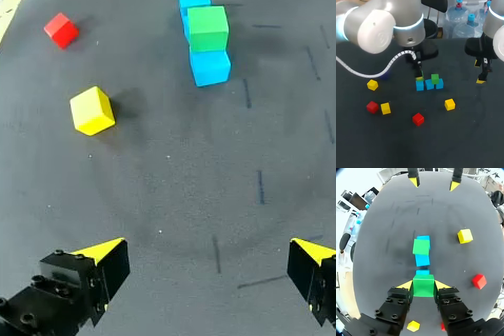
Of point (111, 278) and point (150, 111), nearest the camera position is point (111, 278).
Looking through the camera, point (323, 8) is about 7.3 inches away.
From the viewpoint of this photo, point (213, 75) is 7.2 inches away.
